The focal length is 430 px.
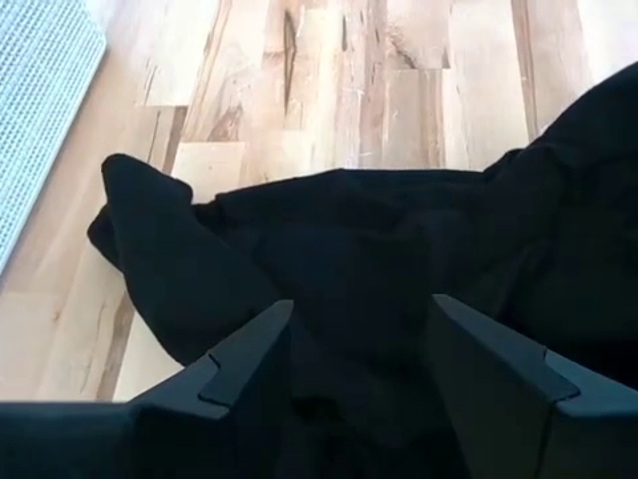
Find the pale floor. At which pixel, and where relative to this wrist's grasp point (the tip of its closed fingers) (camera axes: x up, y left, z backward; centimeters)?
(43,286), offset (-0.9, 18.0, -15.4)

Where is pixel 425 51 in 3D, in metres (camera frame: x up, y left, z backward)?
(0.134, -0.077, -0.305)

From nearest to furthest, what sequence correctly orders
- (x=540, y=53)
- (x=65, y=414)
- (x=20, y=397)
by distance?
(x=65, y=414) → (x=20, y=397) → (x=540, y=53)

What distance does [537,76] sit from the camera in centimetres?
28.4

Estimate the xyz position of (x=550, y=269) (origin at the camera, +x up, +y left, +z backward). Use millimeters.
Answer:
(-12, -96, -174)

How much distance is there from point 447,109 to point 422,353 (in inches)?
6.64

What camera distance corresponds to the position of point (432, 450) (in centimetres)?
17.2

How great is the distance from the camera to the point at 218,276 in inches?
7.78

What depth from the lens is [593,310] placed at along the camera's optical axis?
0.16 meters

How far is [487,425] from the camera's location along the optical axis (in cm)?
7.6

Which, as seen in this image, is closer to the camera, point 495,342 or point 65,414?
point 65,414

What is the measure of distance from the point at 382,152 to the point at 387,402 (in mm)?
156

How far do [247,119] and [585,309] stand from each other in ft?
0.76

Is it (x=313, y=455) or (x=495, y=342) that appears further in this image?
(x=313, y=455)

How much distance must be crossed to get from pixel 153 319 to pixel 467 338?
14.4 cm

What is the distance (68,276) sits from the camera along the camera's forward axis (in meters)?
0.27

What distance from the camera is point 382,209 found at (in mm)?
231

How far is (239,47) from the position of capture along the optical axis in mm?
330
